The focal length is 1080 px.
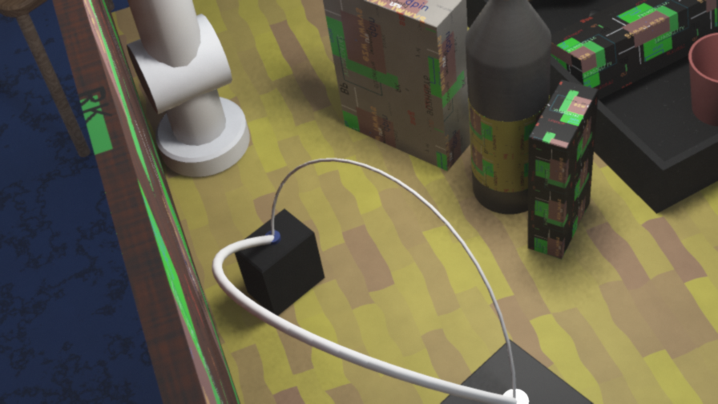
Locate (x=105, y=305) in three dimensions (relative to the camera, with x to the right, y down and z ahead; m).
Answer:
(-0.534, 0.219, 2.268)

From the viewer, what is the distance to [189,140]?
1.334m

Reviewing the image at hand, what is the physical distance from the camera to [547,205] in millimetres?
1148

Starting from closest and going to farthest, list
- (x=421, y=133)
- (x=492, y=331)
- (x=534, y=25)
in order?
(x=534, y=25)
(x=492, y=331)
(x=421, y=133)

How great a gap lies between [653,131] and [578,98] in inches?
9.54

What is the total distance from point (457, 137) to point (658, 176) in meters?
0.242

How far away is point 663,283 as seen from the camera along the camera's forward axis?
1.171 metres

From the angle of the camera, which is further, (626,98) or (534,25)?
(626,98)

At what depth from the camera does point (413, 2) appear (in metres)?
1.166

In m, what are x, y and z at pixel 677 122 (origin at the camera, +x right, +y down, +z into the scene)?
(0.389, -0.097, 1.316)

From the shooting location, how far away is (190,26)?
47.59 inches

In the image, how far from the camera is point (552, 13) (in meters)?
1.470

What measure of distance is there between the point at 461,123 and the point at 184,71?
332 mm

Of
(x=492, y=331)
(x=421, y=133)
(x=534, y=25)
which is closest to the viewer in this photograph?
(x=534, y=25)

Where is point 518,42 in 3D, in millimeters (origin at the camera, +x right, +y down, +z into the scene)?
(159, -159, 1071)

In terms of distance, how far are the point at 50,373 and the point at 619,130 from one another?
1389 millimetres

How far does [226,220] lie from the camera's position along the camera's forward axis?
4.267 ft

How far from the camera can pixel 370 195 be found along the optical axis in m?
1.300

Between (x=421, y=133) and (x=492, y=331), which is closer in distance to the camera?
(x=492, y=331)

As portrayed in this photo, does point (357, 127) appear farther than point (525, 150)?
Yes

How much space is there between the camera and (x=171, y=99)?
125.4cm

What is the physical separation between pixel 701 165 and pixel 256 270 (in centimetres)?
51.2

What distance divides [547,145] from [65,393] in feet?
4.538
